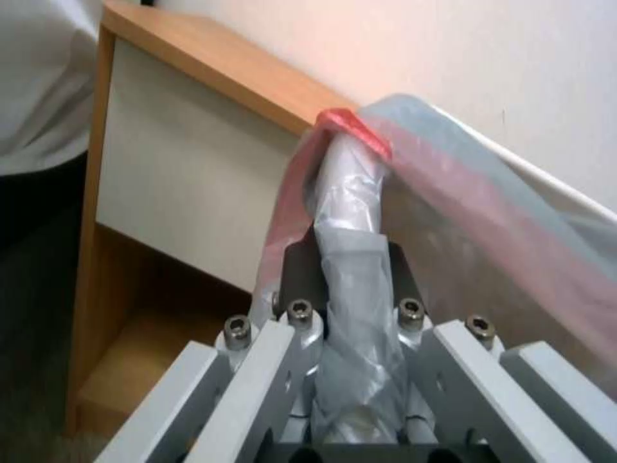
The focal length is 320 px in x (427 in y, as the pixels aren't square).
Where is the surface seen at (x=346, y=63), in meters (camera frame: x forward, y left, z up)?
(0.556, -0.067, 0.223)

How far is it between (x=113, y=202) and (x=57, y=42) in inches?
4.72

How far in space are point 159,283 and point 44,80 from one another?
1.172ft

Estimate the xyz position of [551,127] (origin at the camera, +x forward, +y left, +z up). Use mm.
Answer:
(595, -466, 149)

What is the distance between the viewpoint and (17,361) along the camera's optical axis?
0.441 meters

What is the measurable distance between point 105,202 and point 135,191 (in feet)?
0.113

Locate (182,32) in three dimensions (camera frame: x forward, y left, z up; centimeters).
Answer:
(31.2, 12.6, 14.9)

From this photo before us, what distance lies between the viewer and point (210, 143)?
282mm

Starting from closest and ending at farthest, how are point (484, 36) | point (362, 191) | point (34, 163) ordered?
1. point (362, 191)
2. point (34, 163)
3. point (484, 36)

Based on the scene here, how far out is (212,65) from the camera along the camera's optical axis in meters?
0.256

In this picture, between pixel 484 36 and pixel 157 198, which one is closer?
pixel 157 198

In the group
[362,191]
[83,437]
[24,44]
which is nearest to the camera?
[362,191]

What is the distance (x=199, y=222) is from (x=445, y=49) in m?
0.483

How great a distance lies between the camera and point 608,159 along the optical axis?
0.616 m

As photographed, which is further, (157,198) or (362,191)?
(157,198)

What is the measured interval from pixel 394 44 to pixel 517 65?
0.227 metres

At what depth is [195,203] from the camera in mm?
303

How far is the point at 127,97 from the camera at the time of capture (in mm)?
269

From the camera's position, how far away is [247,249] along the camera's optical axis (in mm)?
321

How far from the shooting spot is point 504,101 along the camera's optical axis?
0.579m

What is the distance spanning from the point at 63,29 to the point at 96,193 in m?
0.118

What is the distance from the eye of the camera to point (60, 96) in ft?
1.037

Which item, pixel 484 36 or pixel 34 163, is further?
pixel 484 36
